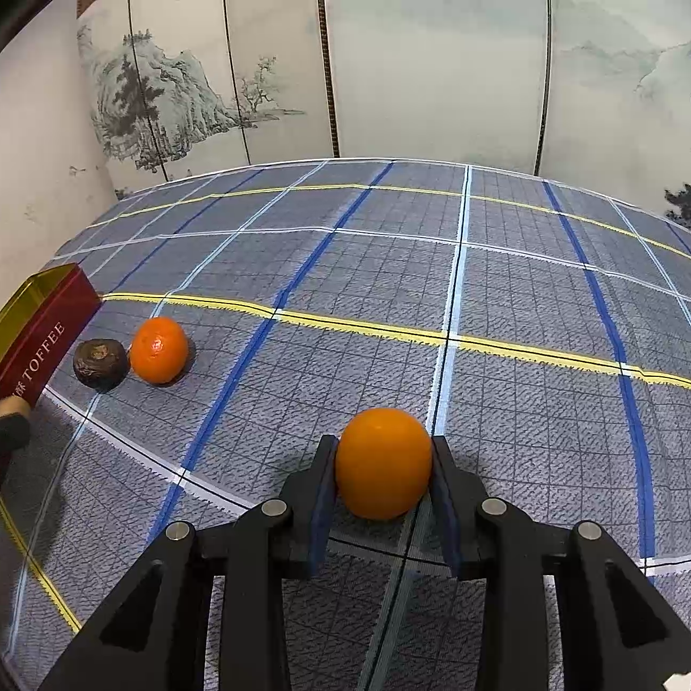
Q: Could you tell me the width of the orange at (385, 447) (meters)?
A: approximately 0.03 m
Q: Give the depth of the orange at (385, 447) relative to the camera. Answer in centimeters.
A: approximately 10 cm
